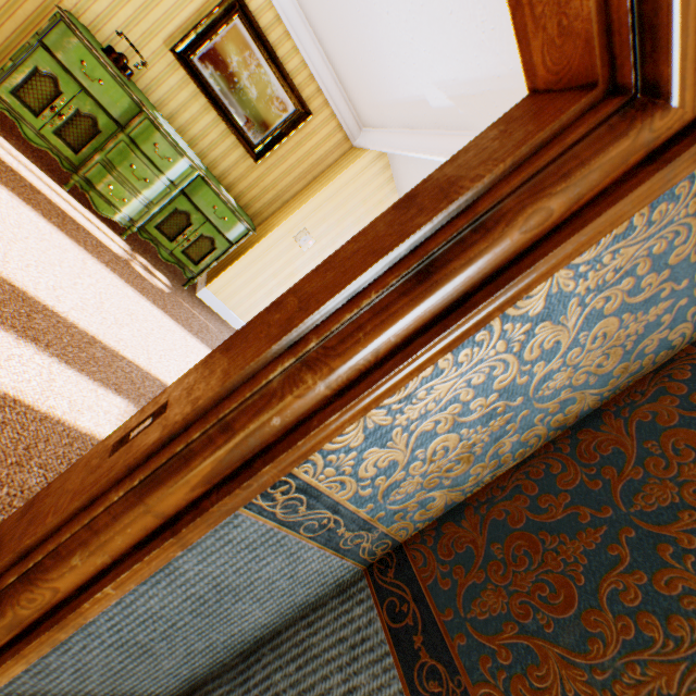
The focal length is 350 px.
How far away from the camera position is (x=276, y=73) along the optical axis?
4.29 metres

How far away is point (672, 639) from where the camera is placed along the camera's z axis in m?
0.78

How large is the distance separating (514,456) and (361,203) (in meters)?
4.35

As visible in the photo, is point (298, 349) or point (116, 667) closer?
point (298, 349)

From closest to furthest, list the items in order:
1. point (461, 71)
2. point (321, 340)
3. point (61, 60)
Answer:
point (321, 340) → point (461, 71) → point (61, 60)

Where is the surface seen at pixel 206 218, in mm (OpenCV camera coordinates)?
(-1706, -1562, 4184)

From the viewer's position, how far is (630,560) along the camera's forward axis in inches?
35.1

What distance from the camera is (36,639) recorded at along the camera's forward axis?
2.61 feet

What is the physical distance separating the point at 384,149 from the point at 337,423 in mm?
4132

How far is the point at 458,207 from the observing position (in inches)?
26.5

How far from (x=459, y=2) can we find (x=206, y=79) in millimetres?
3337

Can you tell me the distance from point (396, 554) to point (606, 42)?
142 centimetres

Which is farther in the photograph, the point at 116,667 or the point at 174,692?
the point at 174,692

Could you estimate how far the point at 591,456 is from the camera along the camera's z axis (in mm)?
1077

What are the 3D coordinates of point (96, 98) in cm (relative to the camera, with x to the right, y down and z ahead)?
(-243, -241, 336)

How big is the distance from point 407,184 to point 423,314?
4288 millimetres

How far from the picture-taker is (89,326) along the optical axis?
2.58 metres

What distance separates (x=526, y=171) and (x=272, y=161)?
16.1 ft

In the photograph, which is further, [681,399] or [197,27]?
[197,27]

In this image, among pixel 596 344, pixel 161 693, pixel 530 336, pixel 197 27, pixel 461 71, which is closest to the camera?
pixel 530 336

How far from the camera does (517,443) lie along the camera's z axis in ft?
3.67

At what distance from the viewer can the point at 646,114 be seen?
616mm

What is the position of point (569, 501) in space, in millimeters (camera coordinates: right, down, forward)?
(659, 458, 1036)
